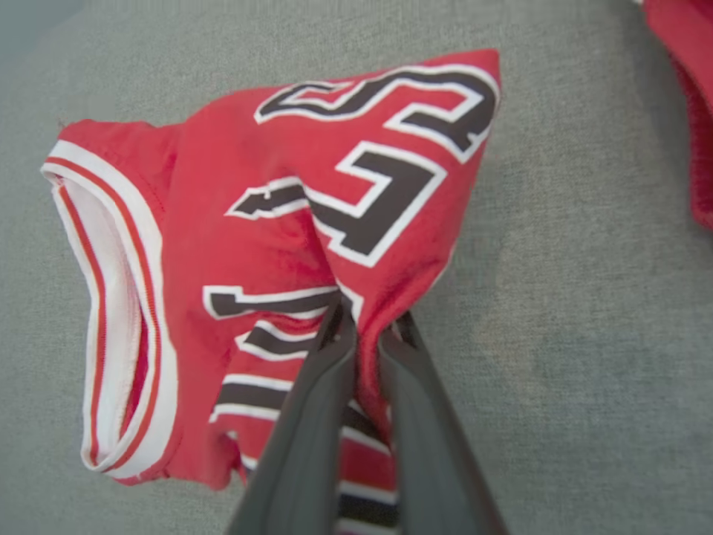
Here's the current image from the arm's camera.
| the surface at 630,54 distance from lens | 5.3 inches |
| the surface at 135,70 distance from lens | 9.4 inches |
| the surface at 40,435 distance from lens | 8.8 inches |
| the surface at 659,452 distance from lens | 4.6 inches |
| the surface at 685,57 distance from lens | 3.7 inches |
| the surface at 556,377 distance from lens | 5.0 inches |
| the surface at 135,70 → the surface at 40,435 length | 9.7 inches |
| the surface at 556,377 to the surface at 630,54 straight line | 4.9 inches |
